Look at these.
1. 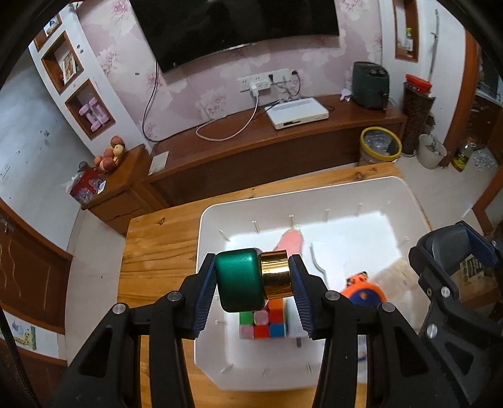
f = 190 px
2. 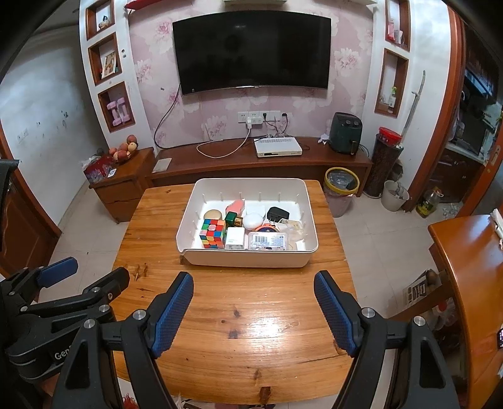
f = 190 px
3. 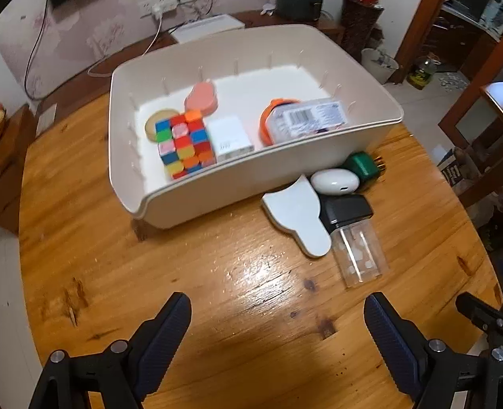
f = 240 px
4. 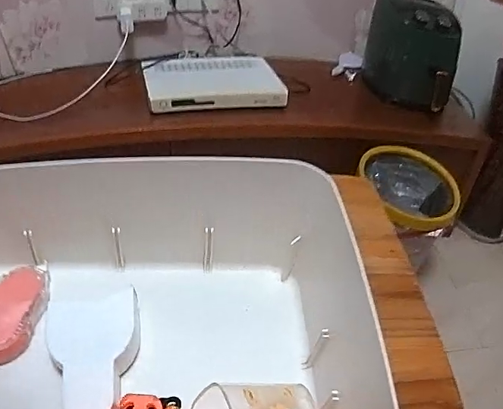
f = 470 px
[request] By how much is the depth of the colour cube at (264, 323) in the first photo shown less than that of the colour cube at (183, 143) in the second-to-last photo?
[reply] 1.6 in.
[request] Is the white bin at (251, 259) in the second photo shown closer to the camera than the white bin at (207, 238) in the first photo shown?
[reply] No.
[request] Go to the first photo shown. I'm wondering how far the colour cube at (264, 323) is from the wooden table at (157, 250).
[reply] 10.5 in.
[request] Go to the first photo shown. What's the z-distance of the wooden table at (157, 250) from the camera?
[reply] 14.0 in.
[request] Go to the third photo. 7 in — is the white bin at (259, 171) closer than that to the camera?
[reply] No.
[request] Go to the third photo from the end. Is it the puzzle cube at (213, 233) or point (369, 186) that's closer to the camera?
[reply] The puzzle cube at (213, 233).
